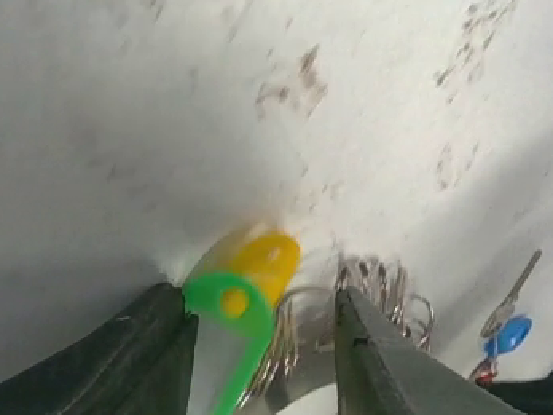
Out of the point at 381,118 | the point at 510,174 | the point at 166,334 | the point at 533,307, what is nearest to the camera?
the point at 166,334

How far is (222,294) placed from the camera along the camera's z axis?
0.152 m

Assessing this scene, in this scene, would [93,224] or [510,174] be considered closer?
[93,224]

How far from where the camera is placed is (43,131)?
0.107 m

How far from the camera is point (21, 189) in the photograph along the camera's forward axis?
0.361 feet

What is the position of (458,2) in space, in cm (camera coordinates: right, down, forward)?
(4.5, -5.1, 17.1)

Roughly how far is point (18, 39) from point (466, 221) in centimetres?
19.0

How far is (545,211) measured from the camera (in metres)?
0.318

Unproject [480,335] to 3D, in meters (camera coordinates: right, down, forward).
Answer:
(0.105, 0.066, 0.353)

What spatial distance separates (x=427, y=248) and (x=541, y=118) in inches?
2.54

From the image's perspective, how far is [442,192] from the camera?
22.5 centimetres

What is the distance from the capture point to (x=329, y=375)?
0.757 ft

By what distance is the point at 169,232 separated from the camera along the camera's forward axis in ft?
0.461

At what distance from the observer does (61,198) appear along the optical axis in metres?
0.116

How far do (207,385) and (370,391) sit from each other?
81mm

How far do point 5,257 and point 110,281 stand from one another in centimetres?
2.6

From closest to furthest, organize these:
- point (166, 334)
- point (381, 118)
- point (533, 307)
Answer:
point (166, 334) → point (381, 118) → point (533, 307)

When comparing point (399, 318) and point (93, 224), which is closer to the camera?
point (93, 224)

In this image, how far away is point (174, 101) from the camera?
12.3 centimetres

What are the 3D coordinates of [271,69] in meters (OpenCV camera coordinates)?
(-0.001, -0.027, 0.136)

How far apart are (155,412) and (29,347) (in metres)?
0.033
